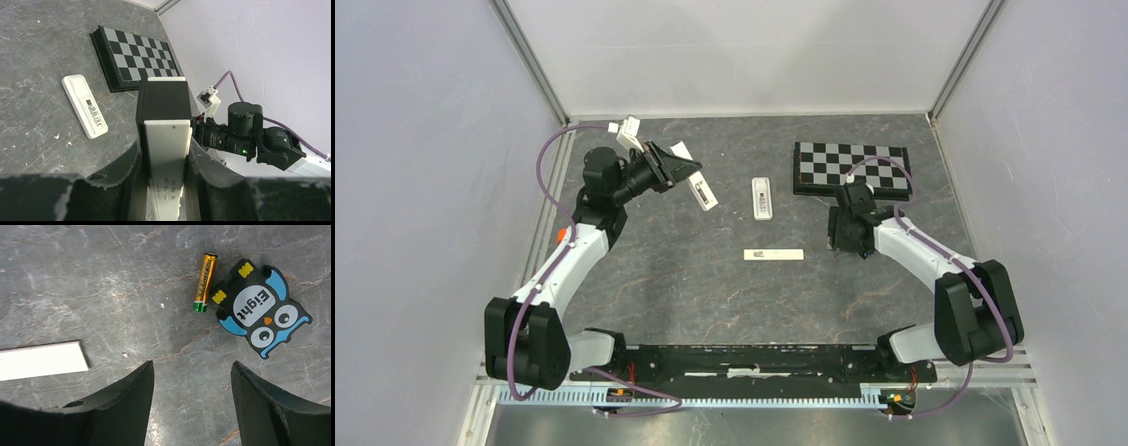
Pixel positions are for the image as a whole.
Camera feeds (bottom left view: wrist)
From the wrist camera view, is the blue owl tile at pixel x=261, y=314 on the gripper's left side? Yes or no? no
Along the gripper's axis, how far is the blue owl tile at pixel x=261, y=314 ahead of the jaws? 2.9 cm
